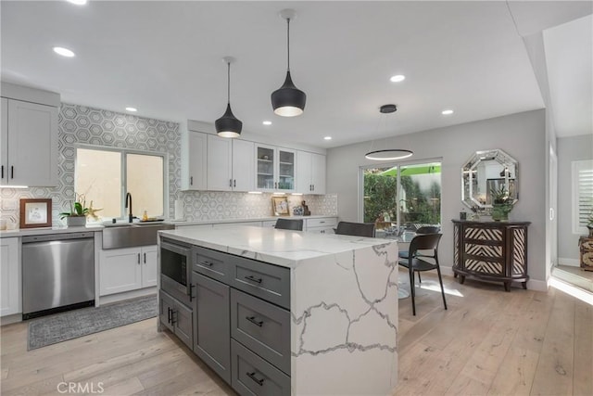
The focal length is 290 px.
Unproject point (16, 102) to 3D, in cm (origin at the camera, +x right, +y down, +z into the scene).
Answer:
(-300, -102, 307)

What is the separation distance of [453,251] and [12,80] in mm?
5985

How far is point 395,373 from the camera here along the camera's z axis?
1820 mm

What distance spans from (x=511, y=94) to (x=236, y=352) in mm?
3845

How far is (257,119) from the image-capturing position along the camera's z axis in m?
4.30

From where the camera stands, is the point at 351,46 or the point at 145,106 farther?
the point at 145,106

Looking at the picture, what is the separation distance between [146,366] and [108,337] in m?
0.76

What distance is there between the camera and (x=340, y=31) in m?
2.07

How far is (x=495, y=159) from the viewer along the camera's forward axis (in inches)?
165

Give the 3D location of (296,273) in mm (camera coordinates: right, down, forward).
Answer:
(2, 329, 1258)

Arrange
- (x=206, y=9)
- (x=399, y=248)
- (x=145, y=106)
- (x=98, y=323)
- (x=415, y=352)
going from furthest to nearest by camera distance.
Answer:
(x=399, y=248) > (x=145, y=106) > (x=98, y=323) > (x=415, y=352) > (x=206, y=9)

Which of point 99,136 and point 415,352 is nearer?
point 415,352

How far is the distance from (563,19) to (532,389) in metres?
2.45

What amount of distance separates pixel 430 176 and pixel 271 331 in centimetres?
447

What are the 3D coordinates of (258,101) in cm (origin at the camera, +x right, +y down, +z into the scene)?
(-47, -118, 352)

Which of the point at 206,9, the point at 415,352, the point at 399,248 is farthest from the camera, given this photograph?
the point at 399,248

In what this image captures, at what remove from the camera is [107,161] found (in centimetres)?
398

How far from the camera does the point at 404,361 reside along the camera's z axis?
215cm

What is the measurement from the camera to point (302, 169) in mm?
6035

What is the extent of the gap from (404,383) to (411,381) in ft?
0.20

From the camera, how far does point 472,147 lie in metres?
4.43

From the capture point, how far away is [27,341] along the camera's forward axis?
2.48m

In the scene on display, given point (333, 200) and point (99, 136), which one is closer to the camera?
point (99, 136)
